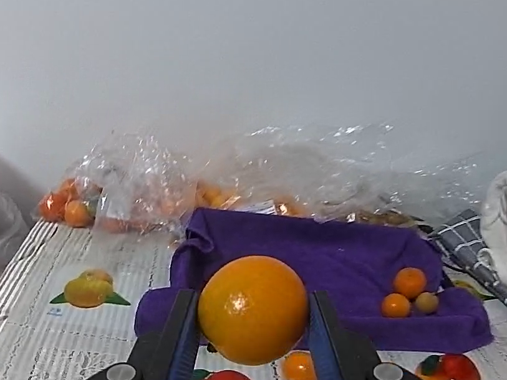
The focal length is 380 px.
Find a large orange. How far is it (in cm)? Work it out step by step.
Position in the image: (253, 304)
Opposite edges: (215, 348), (293, 271)
Apparent span = √((293 - 215)² + (348 - 271)²) = 110 px
Actual span ≈ 3.3 cm
Depth = focal length · actual span / apparent span = 380 · 3.3 / 110 = 11.4 cm
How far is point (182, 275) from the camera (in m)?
0.386
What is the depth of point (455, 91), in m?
0.614
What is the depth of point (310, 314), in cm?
11.3
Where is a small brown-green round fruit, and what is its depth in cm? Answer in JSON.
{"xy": [426, 301], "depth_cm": 41.1}
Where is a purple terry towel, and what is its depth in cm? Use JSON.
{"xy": [353, 261], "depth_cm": 50.4}
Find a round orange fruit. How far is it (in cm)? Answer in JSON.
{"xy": [395, 304], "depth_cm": 39.5}
